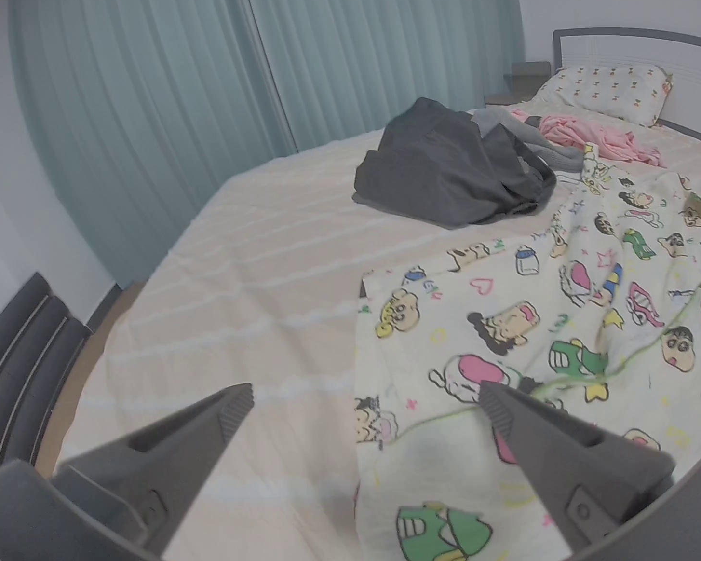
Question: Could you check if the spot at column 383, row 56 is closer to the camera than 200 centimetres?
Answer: Yes.

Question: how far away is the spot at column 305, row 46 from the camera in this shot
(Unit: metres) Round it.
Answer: 0.97 metres.

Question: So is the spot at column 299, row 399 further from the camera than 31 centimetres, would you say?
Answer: No.

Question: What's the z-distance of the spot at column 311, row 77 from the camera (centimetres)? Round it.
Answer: 107 centimetres.

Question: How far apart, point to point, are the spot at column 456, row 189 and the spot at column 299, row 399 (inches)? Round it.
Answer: 11 inches.

